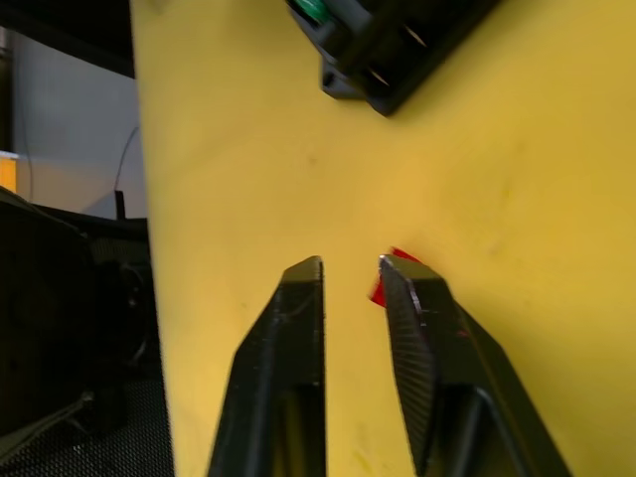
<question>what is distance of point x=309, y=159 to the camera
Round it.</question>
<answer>about 15 centimeters</answer>
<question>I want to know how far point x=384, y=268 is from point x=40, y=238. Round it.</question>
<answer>about 26 centimeters</answer>
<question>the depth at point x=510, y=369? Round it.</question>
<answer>about 7 centimeters</answer>
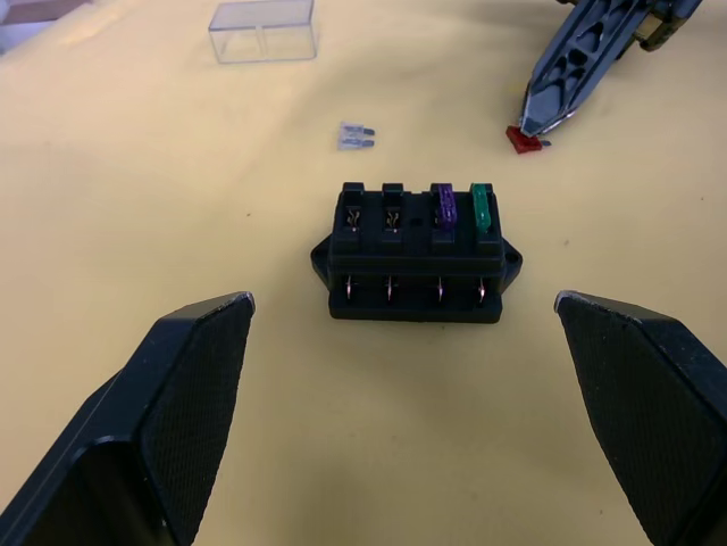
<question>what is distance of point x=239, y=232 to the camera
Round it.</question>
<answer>about 20 centimeters</answer>
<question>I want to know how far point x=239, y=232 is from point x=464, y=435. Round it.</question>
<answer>about 13 centimeters</answer>
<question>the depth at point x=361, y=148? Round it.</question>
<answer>about 23 centimeters</answer>
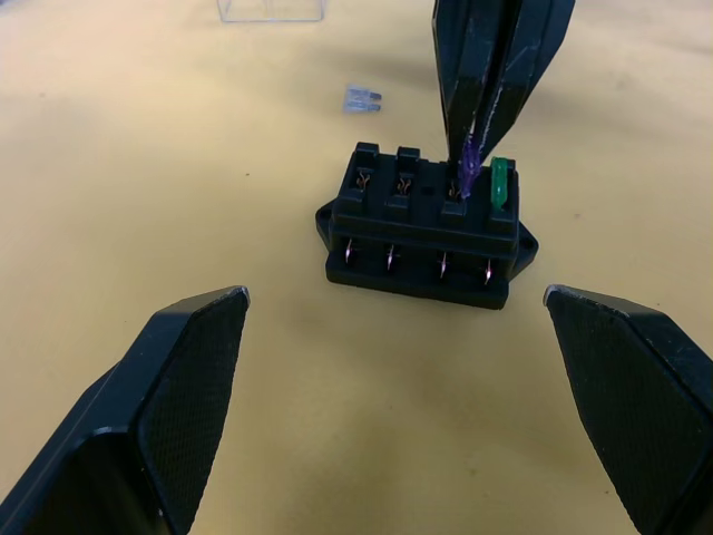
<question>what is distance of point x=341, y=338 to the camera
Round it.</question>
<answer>about 15 centimeters</answer>
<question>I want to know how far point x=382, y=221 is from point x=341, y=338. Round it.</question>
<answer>about 4 centimeters</answer>
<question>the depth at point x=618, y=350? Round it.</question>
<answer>about 8 centimeters</answer>
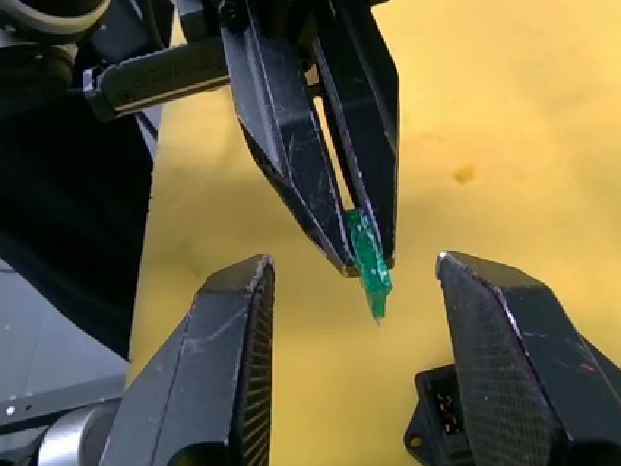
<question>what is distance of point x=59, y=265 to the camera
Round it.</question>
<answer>about 85 centimeters</answer>
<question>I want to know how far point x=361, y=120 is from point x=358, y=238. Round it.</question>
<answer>about 3 centimeters</answer>
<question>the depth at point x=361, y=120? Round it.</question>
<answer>about 12 centimeters</answer>
